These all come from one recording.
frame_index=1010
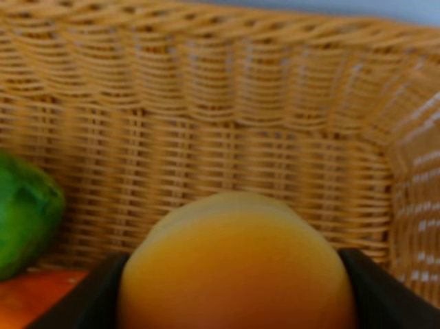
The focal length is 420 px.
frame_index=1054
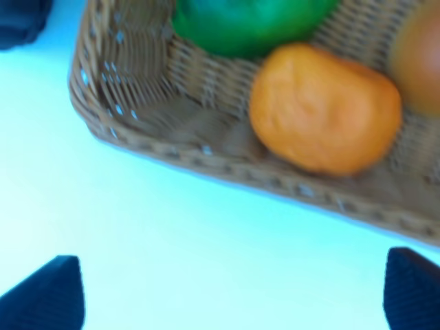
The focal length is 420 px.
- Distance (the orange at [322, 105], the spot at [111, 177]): 14.9 centimetres
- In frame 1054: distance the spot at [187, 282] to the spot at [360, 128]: 15.3 centimetres
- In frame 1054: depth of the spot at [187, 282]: 28.0 centimetres
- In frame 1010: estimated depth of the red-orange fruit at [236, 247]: 9.7 centimetres
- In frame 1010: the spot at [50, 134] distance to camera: 21.3 centimetres
